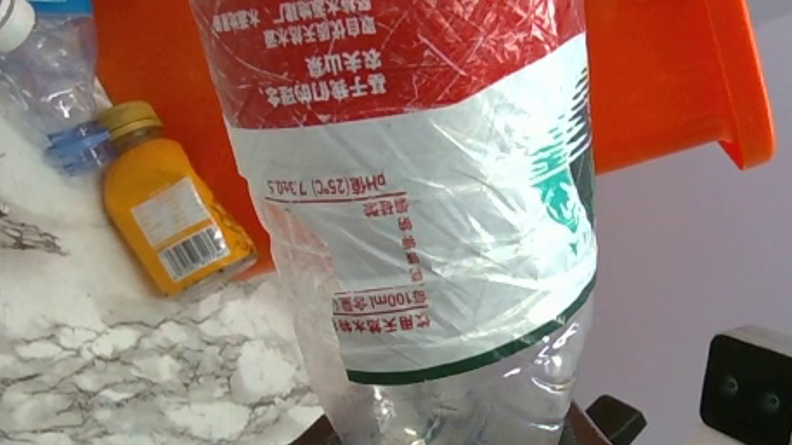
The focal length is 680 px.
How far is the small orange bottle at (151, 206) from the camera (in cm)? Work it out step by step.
Real size ≈ 5.8 cm
Endpoints: (118, 231), (195, 175)
Apparent size = √((195 - 118)² + (231 - 175)²) = 95 px
Depth = focal length · real size / apparent size = 680 · 5.8 / 95 = 41.5 cm
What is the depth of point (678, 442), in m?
0.804
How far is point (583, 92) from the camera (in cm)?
9.7
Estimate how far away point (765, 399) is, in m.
0.259
